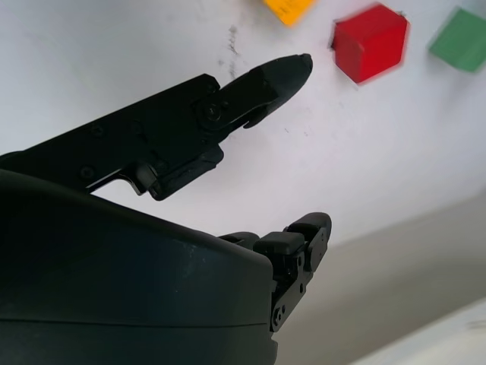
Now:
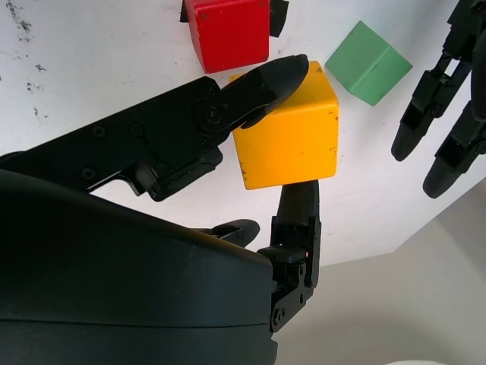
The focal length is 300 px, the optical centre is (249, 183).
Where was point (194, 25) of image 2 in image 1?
[352, 53]
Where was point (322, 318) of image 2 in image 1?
[411, 268]
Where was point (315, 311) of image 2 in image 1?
[403, 263]
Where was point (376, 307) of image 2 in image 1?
[463, 253]
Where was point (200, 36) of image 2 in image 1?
[360, 61]
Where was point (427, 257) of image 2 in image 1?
out of view
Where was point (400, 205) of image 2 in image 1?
out of view
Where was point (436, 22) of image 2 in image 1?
out of view
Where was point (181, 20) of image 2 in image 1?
[329, 47]
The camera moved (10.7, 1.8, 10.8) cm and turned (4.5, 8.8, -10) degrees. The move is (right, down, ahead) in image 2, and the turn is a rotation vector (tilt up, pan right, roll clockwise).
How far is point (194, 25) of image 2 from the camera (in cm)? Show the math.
In image 1: (352, 53)
Lens distortion: small
Corrected for the turn = (352, 53) rotated by (-4.5, -8.8, 10) degrees = (318, 99)
Disparity in x = 318 - 194 = 124 px
Pixels from centre = 318 - 249 = 69 px
Depth = (focal length * move right - pixels from centre * move ahead) / disparity = (300 * 10.7 - 69 * 10.8) / 124 = (3210 - 745.2) / 124 = 2464.8 / 124 = 19.9 cm
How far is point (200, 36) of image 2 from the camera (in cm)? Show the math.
In image 1: (360, 61)
Lens distortion: small
Corrected for the turn = (360, 61) rotated by (-4.5, -8.8, 10) degrees = (324, 108)
Disparity in x = 324 - 200 = 124 px
Pixels from centre = 324 - 249 = 75 px
Depth = (focal length * move right - pixels from centre * move ahead) / disparity = (300 * 10.7 - 75 * 10.8) / 124 = (3210 - 810) / 124 = 2400 / 124 = 19.4 cm
